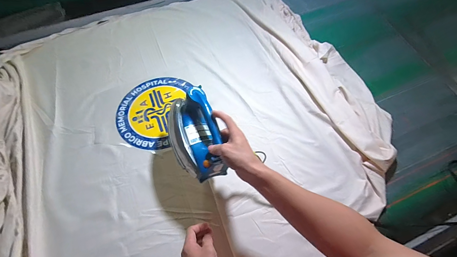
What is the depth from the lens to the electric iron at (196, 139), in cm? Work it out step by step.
Edges: (190, 88), (224, 175)
Physical size across the view ≈ 22.7 cm
Apparent size = √((224 - 190)² + (175 - 88)²) = 93 px
Focal length ≈ 220 px
Depth = focal length × physical size / apparent size = 220 × 22.7 / 93 = 53.7 cm
